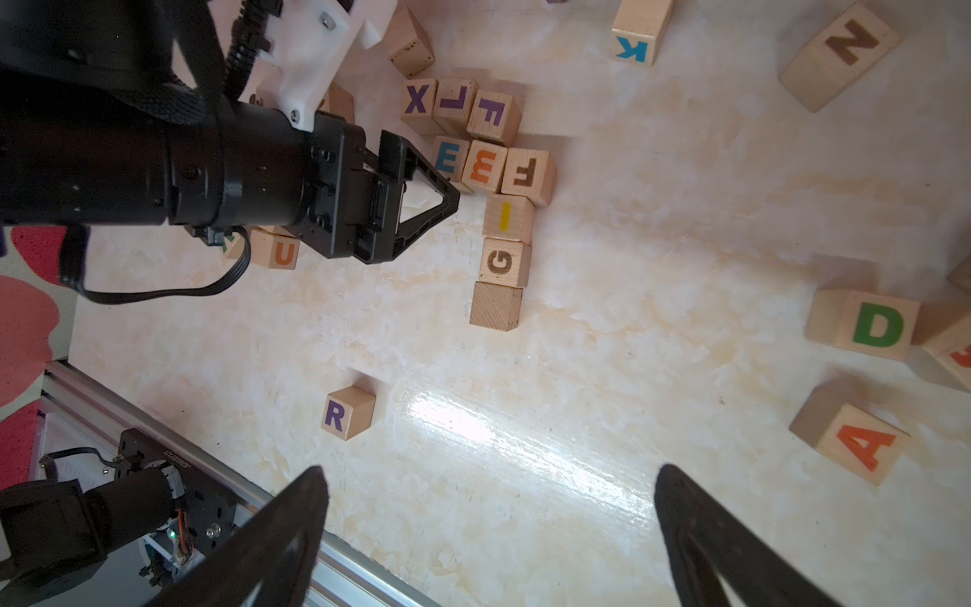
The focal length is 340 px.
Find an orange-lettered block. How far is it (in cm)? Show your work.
Pixel: (487, 157)
Edges: (465, 163), (502, 171)
Size in pixels = sqrt((502 - 465)**2 + (171 - 163)**2) = 38 px
Physical size ~ 2.8 cm
Distance = focal length * physical size / size in pixels = 340 * 2.8 / 38 = 25.1 cm
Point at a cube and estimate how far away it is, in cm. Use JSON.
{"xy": [857, 321], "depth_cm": 17.6}
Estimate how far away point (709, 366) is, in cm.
22.2
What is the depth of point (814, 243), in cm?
20.5
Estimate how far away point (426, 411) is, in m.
0.29
